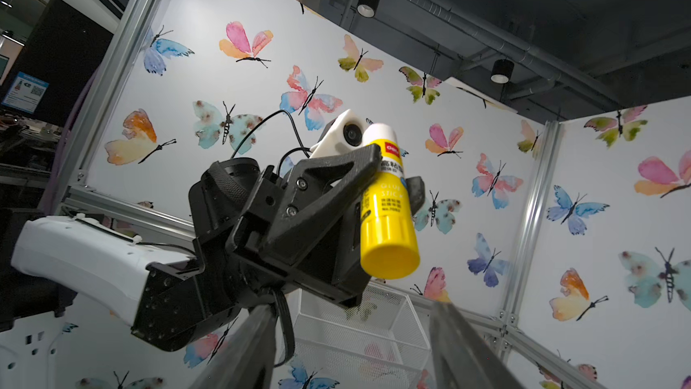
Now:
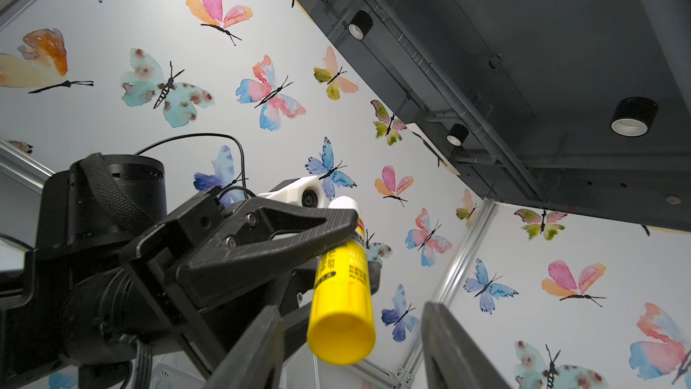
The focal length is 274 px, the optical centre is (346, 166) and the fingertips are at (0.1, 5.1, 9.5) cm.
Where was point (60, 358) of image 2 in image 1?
[233, 304]
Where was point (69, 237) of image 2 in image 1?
[214, 224]
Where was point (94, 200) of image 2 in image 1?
[222, 194]
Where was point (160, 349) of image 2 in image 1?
[287, 291]
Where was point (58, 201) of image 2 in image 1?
[200, 203]
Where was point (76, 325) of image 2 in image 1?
[233, 281]
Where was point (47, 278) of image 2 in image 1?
[209, 254]
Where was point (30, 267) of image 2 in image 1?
[198, 249]
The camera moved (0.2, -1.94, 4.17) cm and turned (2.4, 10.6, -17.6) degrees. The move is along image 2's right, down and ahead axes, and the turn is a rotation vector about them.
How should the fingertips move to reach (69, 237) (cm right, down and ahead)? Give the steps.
Same point in image 1: (214, 224)
Lens distortion: small
Without the rotation = (214, 224) rotated by (-2.4, -10.6, 17.6) degrees = (128, 187)
Parallax in x = 128 - 69 = 59 px
Pixels from centre = 128 - 346 = -218 px
Depth = (focal length * move right - pixels from centre * move ahead) / parallax = (274 * 0.2 - (-218) * 4.17) / 59 = (54.8 - (-909.06)) / 59 = 963.86 / 59 = 16.3 cm
Right of the camera ~ -16.6 cm
Down from the camera ~ 4.0 cm
Offset = (right, down, depth) - fingertips = (-16.6, 4.0, 16.3) - (0.1, 5.1, 9.5) = (-16.7, -1.1, 6.8) cm
Between the fingers? no
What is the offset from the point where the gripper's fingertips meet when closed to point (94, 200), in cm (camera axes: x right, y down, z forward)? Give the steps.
Same point in image 1: (222, 194)
Lens distortion: small
Without the rotation = (222, 194) rotated by (-2.4, -10.6, 17.6) degrees = (150, 158)
Parallax in x = 150 - 94 = 56 px
Pixels from centre = 150 - 346 = -196 px
Depth = (focal length * move right - pixels from centre * move ahead) / parallax = (274 * 0.2 - (-196) * 4.17) / 56 = (54.8 - (-817.32)) / 56 = 872.12 / 56 = 15.6 cm
Right of the camera ~ -14.5 cm
Down from the camera ~ 1.8 cm
Offset = (right, down, depth) - fingertips = (-14.5, 1.8, 15.6) - (0.1, 5.1, 9.5) = (-14.6, -3.3, 6.1) cm
Between the fingers? no
